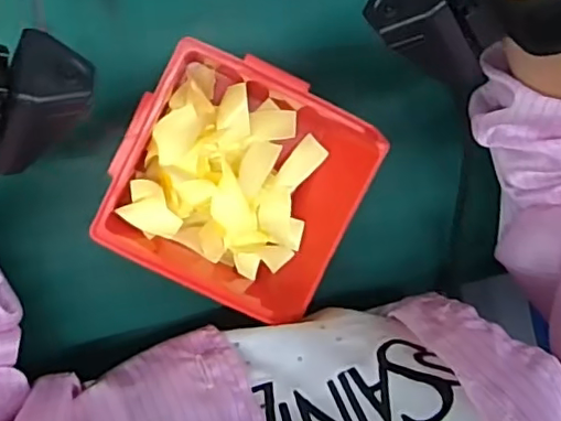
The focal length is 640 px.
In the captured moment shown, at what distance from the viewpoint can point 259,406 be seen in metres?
0.31

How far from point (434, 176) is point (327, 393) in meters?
0.18

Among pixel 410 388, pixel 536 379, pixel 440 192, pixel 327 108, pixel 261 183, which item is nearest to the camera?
pixel 536 379

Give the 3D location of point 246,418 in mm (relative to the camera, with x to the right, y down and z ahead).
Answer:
(-16, 97, 303)

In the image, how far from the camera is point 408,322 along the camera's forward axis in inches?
13.17

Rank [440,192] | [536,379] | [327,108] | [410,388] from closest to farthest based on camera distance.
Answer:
[536,379] → [410,388] → [327,108] → [440,192]

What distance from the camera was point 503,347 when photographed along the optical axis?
28.5 cm

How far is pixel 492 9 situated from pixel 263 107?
6.55 inches

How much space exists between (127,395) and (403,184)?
23.3 cm

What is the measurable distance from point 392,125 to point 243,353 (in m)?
0.19

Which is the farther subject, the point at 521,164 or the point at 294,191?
the point at 294,191

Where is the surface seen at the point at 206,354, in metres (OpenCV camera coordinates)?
(-0.039, 0.075, 0.337)

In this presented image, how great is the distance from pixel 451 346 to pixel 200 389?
0.12m

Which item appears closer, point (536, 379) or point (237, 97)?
point (536, 379)

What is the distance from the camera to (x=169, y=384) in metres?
0.31

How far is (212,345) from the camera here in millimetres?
346

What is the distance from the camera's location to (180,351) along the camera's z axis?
341mm

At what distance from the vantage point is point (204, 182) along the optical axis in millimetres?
379

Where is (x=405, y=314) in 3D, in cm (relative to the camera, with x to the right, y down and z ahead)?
(6.6, 5.5, 34.6)

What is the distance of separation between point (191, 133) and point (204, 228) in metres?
0.06

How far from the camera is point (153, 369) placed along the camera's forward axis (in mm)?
320

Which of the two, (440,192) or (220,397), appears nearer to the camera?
(220,397)

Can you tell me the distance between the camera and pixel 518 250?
38.9cm
